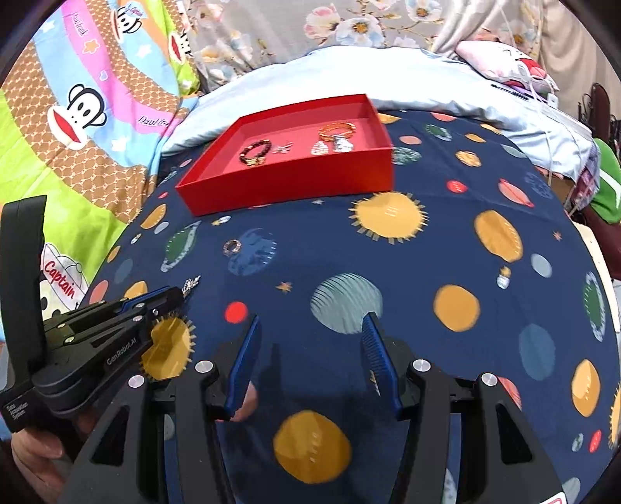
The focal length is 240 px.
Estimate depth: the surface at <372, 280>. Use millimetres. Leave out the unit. 176
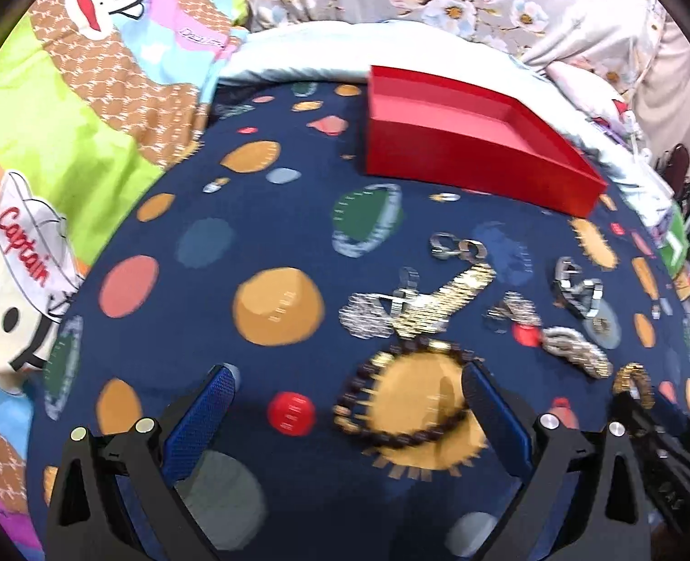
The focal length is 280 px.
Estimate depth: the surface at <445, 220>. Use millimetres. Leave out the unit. 186
